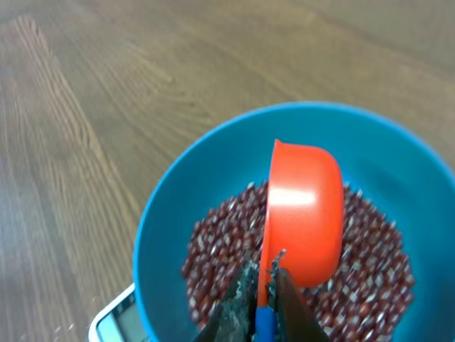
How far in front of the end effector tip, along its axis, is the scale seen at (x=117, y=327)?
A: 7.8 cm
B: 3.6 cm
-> A
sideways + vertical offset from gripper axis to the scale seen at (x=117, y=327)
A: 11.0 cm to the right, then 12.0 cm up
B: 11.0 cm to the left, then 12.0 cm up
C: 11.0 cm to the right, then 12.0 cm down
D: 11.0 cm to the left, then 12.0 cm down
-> D
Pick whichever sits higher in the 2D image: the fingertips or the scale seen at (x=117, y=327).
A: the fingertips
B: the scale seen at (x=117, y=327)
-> A
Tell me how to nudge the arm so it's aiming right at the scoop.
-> 1.2 cm to the right, then 1.1 cm up
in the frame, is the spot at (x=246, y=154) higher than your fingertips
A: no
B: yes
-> B
